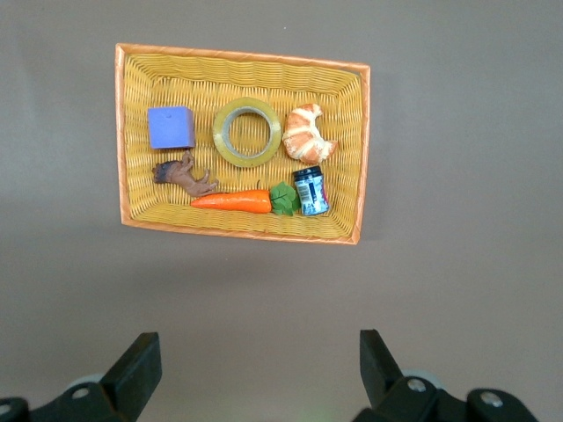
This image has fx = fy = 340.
Would the tape overhang the gripper more than the yellow basket at (155, 76) does?
Answer: no
Suppose the robot's fingers can barely span the yellow basket at (155, 76). Would they span the tape?
Answer: yes
